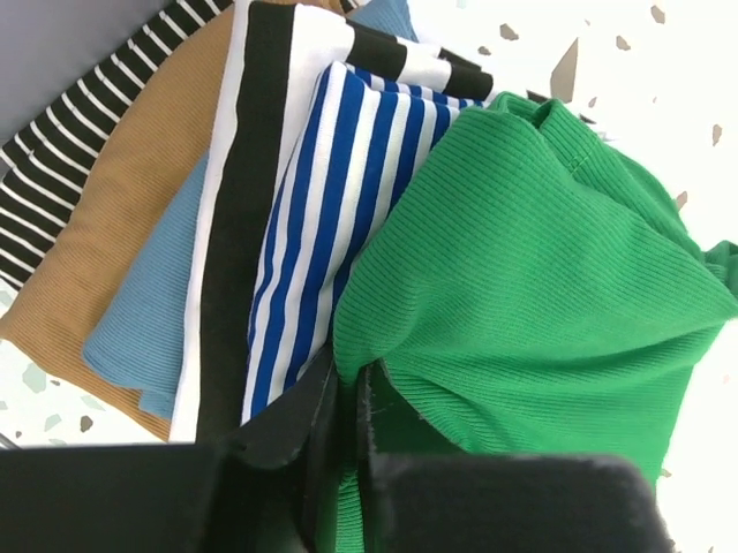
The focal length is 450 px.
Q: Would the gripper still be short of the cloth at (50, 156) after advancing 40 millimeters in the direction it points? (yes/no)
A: Yes
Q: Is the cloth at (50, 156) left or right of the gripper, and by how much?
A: From here, 140 millimeters to the left.
